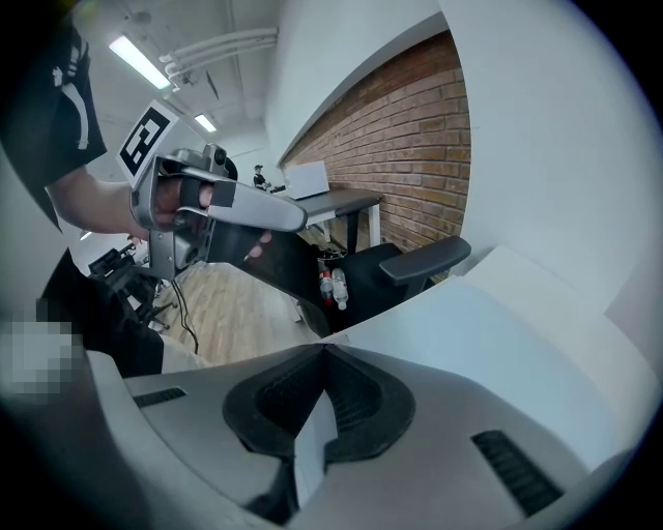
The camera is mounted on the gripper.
Of pixel <350, 297> and pixel <423, 255>, the shallower in depth is pixel <423, 255>.
Of pixel <393, 147> and pixel <246, 322>, the shallower in depth is pixel <393, 147>.
Of pixel <207, 184> and pixel <345, 295>, the shallower in depth is pixel <207, 184>.
Pixel <418, 189> appears at a camera distance of 0.647 m.
Taking depth into account, pixel <246, 322> and pixel <345, 295> are 1.023 m apart.
The actual distance between pixel <393, 147> and pixel <418, 189> is close to 0.264 m.
